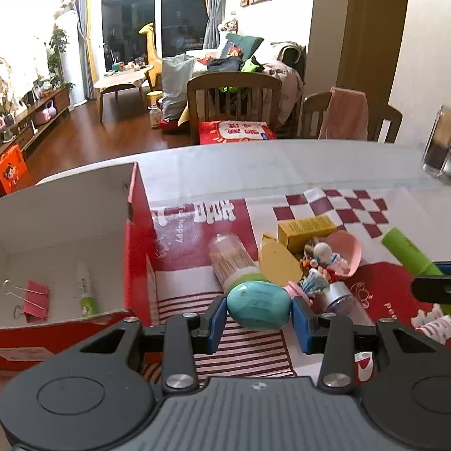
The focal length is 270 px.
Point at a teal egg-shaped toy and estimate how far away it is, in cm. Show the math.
Pixel: (257, 304)
Edge pixels: (255, 331), (261, 281)
Span in pixels = sqrt((261 - 255)^2 + (331 - 281)^2) = 50 px
Real span: about 2.9 cm
Depth = focal length * real span / span in pixels = 270 * 2.9 / 50 = 15.7 cm
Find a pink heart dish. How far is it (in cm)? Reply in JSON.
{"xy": [347, 250], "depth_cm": 33.2}
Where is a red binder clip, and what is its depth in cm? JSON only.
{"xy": [35, 300], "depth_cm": 24.0}
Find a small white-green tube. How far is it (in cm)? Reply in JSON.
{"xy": [86, 294], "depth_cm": 25.8}
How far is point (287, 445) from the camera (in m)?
0.038
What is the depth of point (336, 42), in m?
1.612
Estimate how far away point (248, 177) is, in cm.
47.0
